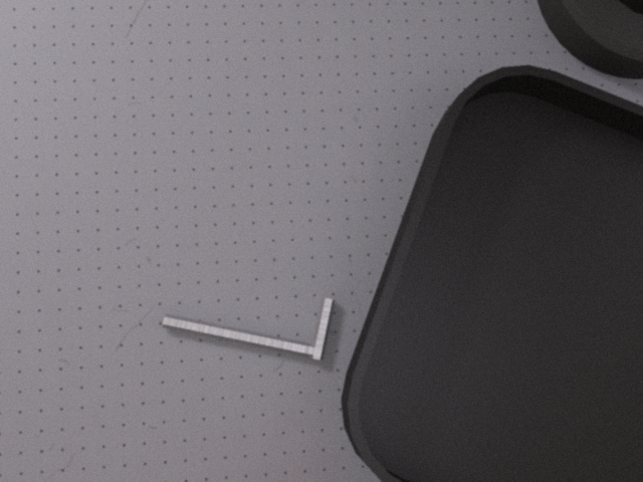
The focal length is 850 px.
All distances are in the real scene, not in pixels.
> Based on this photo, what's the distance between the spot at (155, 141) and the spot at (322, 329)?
13 cm
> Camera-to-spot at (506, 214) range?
45 cm
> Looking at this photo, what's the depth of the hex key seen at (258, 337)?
42 cm
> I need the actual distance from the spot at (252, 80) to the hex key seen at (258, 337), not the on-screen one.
13 cm
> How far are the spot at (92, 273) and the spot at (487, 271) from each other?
20 cm
